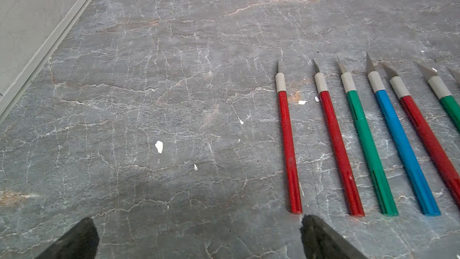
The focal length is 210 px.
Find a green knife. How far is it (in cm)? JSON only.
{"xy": [365, 134], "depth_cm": 16.1}
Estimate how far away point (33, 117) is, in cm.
18.8
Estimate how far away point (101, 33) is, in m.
0.249
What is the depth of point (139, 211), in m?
0.144
